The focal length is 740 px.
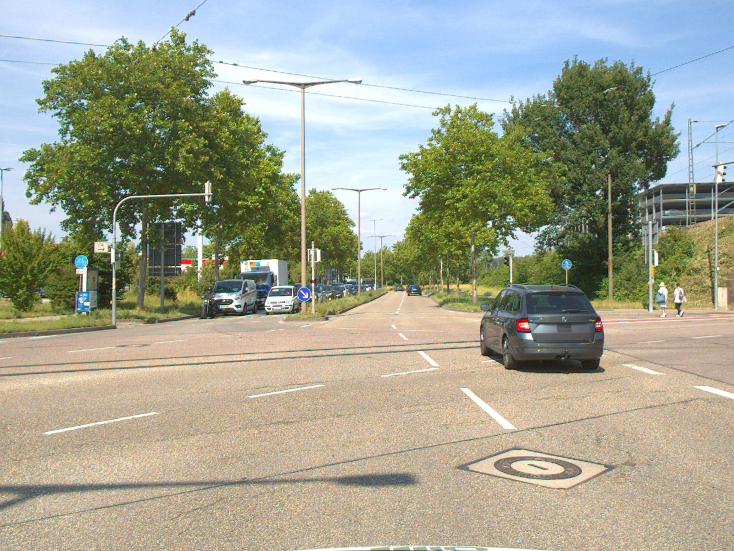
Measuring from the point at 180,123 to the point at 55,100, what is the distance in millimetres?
5744

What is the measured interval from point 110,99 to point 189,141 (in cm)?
389

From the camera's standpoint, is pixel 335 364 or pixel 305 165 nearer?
pixel 335 364

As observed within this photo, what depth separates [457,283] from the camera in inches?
2662

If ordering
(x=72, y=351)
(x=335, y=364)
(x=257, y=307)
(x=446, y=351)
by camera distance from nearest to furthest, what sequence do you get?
(x=335, y=364)
(x=446, y=351)
(x=72, y=351)
(x=257, y=307)

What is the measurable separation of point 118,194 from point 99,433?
32048mm

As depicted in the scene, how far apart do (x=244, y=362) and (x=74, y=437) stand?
7.25 meters

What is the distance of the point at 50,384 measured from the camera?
37.4ft

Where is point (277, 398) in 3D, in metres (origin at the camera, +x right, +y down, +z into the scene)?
(-1.16, 1.52, 9.66)

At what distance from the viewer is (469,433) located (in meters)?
7.46

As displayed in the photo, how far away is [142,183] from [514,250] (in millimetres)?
20187

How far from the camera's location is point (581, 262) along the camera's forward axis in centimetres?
5510

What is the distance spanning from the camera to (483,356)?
15274 mm

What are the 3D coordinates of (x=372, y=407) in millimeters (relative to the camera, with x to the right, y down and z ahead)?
(68, 1534, 9024)

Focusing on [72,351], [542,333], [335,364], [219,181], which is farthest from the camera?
[219,181]

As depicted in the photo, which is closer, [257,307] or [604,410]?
[604,410]

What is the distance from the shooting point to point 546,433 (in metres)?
7.35

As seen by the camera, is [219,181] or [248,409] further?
[219,181]

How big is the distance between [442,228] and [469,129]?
721 inches

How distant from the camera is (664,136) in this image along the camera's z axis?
5348 centimetres

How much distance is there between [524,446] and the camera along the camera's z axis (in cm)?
690

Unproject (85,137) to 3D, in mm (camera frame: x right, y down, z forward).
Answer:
(-12939, -6064, 34435)

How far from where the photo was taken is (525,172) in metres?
48.0
